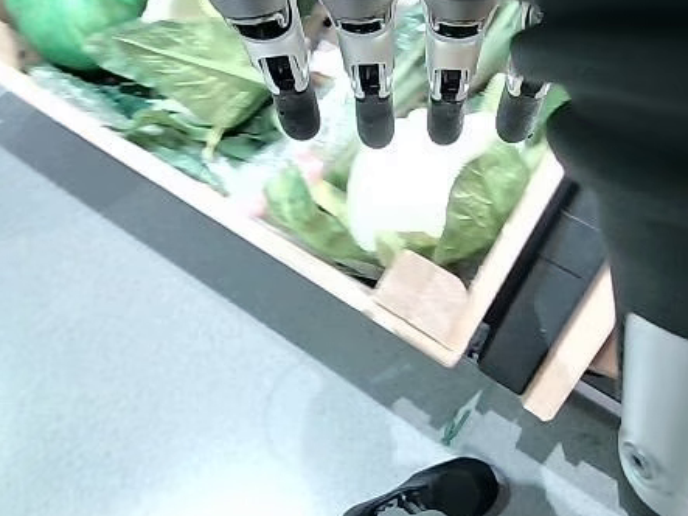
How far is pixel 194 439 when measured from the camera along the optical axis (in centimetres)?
67.7

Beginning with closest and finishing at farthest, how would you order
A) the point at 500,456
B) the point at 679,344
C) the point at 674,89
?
1. the point at 674,89
2. the point at 679,344
3. the point at 500,456

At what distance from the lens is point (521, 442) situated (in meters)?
0.601

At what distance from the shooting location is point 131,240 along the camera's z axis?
0.774 metres

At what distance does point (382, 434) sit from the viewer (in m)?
0.632

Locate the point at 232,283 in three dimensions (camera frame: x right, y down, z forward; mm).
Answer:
(-156, 36, 724)

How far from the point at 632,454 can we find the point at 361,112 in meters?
0.134

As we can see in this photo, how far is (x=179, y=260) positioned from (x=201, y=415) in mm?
222

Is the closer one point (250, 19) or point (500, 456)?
point (250, 19)

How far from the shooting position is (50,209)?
818 millimetres

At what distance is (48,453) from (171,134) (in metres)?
0.525

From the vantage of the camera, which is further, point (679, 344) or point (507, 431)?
point (507, 431)

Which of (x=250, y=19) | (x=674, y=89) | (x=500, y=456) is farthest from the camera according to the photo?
(x=500, y=456)

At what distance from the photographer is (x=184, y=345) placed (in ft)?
2.342

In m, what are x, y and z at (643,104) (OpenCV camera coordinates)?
(0.035, -0.018, 0.053)

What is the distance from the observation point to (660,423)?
0.079 metres

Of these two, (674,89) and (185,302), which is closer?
(674,89)

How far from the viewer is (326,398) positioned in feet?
2.153

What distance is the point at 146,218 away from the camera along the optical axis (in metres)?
0.779

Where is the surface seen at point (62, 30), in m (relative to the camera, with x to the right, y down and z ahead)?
(-0.233, -0.192, 0.439)

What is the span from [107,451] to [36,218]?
1.227 ft

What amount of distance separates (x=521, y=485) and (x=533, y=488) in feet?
0.051

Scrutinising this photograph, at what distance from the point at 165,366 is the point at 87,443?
0.136 m
